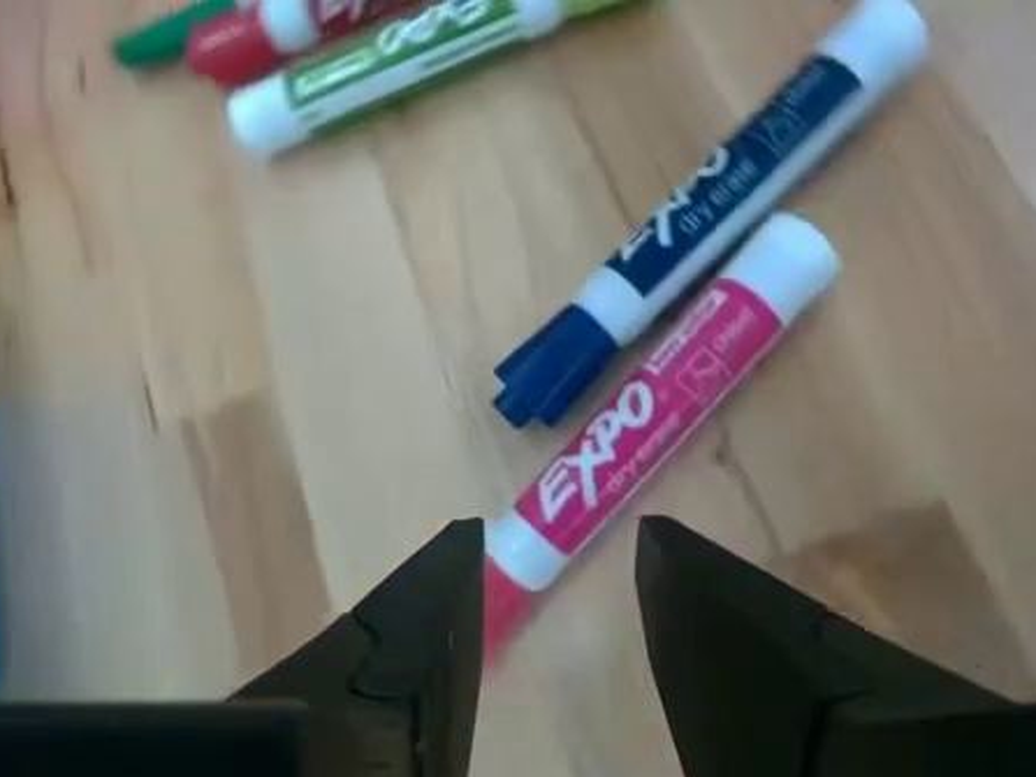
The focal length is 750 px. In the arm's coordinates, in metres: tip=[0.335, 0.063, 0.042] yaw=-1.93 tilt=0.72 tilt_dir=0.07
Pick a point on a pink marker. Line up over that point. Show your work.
Pink marker: pixel (654, 430)
Where the gripper would land: (636, 585)
Offset right in the image ~ 0.008 m
Offset up in the image ~ 0.029 m
Image right, in the arm's axes = (cos(yaw), sin(yaw)) = (cos(-1.93), sin(-1.93)) = (-0.352, -0.936)
Image up, in the arm's axes = (-sin(yaw), cos(yaw)) = (0.936, -0.352)
Move = offset right * image right + offset up * image up = 0.008 * (-0.352, -0.936) + 0.029 * (0.936, -0.352) = (0.024, -0.018) m
Target = tip + move = (0.335, 0.063) + (0.024, -0.018) = (0.359, 0.045) m
Length of the move = sqrt(0.024**2 + (-0.018)**2) = 0.030 m
Already lined up (within 0.02 m)? 0.030 >= 0.02, so no
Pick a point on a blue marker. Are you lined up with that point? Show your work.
Blue marker: pixel (726, 198)
Where the gripper would land: (636, 585)
Offset right in the image ~ 0.027 m
Offset up in the image ~ 0.077 m
Image right, in the arm's axes = (cos(yaw), sin(yaw)) = (cos(-1.93), sin(-1.93)) = (-0.352, -0.936)
Image up, in the arm's axes = (-sin(yaw), cos(yaw)) = (0.936, -0.352)
Move = offset right * image right + offset up * image up = 0.027 * (-0.352, -0.936) + 0.077 * (0.936, -0.352) = (0.063, -0.052) m
Target = tip + move = (0.335, 0.063) + (0.063, -0.052) = (0.398, 0.011) m
Length of the move = sqrt(0.063**2 + (-0.052)**2) = 0.082 m
Lined up (within 0.02 m)? 0.082 >= 0.02, so no
